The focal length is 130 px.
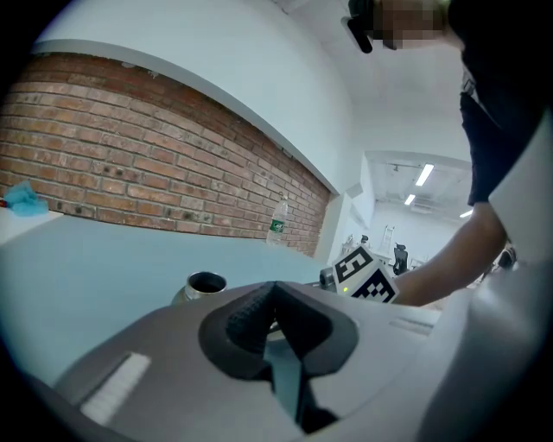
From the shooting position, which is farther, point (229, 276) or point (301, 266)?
point (301, 266)

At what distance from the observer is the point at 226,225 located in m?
0.69

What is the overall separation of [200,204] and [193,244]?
207mm

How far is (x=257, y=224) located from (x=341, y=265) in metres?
0.71

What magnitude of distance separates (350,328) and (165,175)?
66.5 cm

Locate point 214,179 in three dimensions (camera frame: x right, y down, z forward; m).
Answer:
(-0.295, -0.208, 0.586)

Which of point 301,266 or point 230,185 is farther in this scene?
point 230,185

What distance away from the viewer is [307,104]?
0.74 meters

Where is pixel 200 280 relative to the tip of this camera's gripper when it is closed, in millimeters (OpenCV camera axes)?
(-84, 7, 5)

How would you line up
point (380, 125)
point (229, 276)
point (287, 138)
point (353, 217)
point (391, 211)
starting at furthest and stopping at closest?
point (391, 211)
point (353, 217)
point (380, 125)
point (287, 138)
point (229, 276)

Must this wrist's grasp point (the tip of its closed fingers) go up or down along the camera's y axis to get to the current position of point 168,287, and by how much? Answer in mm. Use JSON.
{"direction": "down", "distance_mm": 82}

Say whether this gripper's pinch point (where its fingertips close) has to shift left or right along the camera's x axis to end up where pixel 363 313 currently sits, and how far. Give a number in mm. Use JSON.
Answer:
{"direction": "right", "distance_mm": 36}

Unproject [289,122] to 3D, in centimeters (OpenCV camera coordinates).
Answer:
(8.8, -60.0, 67.0)

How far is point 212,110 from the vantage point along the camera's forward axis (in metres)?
0.48

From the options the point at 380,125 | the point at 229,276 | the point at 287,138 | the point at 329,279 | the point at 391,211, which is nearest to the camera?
the point at 329,279

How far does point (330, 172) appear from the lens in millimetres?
1166

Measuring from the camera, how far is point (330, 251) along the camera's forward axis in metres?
1.48

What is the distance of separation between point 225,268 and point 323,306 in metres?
0.37

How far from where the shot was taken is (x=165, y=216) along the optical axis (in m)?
0.46

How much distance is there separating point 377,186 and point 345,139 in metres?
3.77

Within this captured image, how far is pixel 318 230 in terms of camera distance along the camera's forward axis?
152.1cm

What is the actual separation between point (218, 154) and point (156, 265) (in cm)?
54.3

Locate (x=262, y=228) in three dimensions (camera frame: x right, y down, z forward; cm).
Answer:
(-8.9, 4.6, 87.6)

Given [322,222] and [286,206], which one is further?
[322,222]

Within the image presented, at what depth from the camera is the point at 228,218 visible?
26.96 inches

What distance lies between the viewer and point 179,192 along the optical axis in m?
0.48

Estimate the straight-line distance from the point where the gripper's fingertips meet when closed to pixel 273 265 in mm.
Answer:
414
